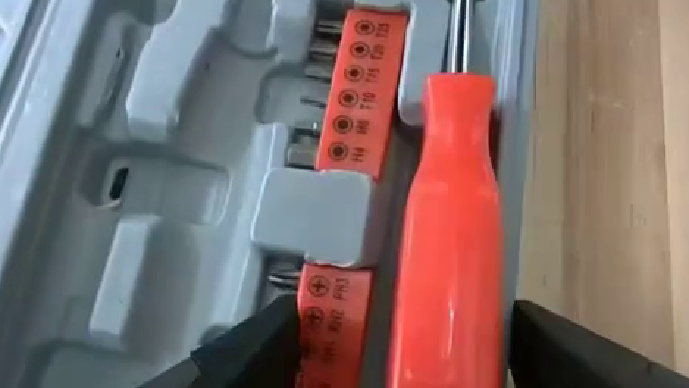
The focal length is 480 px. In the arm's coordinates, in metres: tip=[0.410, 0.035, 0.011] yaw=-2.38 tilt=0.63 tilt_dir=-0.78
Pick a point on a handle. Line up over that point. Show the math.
Handle: pixel (450, 265)
Spot straight below the gripper: (402, 321)
Offset right in the picture ≈ 0.007 m
Offset up in the picture ≈ 0.007 m
Picture right, in the arm's axes = (cos(yaw), sin(yaw)) = (cos(-2.38), sin(-2.38)) = (-0.724, -0.690)
Picture up, in the arm's axes = (-sin(yaw), cos(yaw)) = (0.690, -0.724)
Move = offset right * picture right + offset up * picture up = 0.007 * (-0.724, -0.690) + 0.007 * (0.690, -0.724) = (0.000, -0.010) m
Target = tip + move = (0.410, 0.035) + (0.000, -0.010) = (0.410, 0.025) m
Length of the move = sqrt(0.000^2 + (-0.010)^2) = 0.010 m
Already lined up (within 0.02 m)? 0.010 < 0.02, so yes
